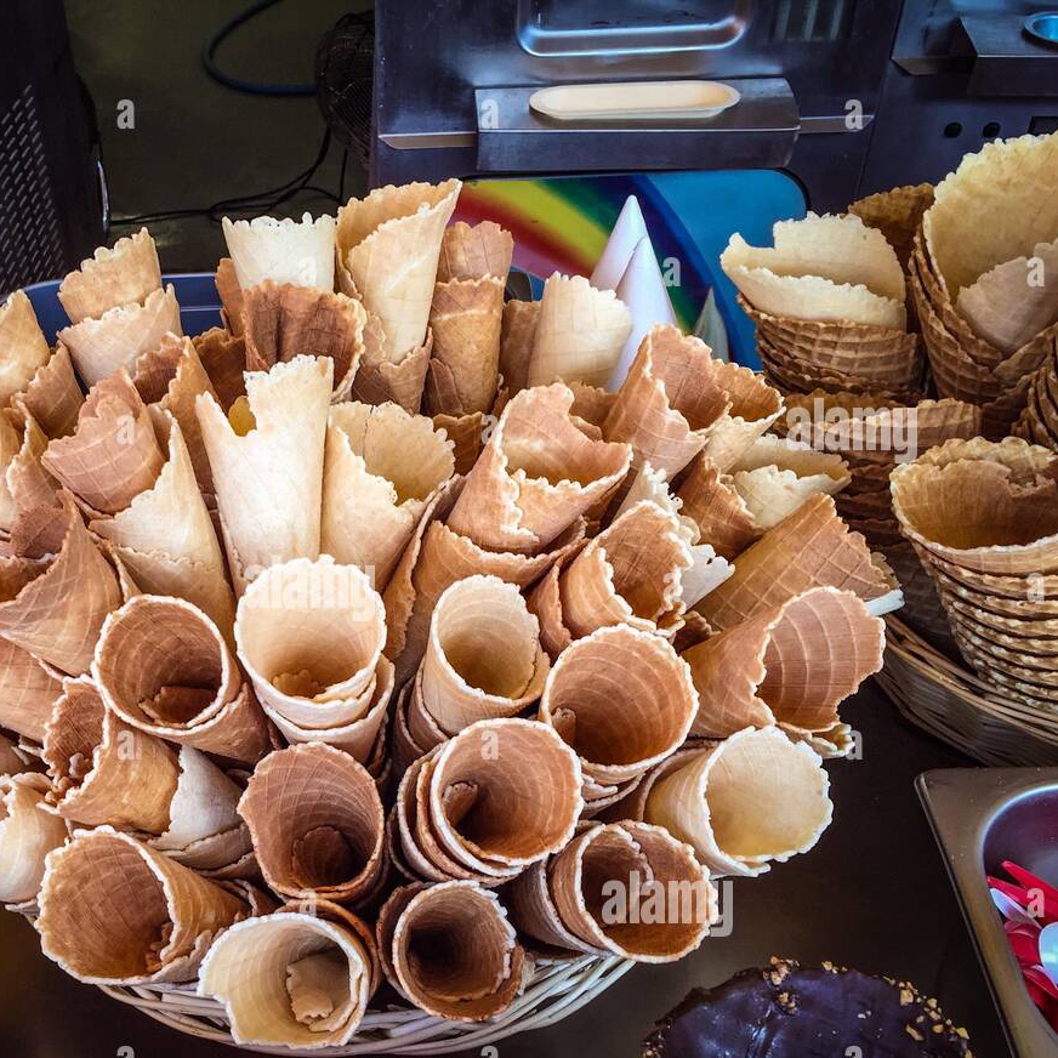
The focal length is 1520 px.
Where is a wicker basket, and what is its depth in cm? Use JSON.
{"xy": [399, 1027], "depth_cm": 58.9}
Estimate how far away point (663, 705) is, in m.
0.56
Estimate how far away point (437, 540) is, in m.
0.60
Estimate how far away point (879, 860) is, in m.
0.73
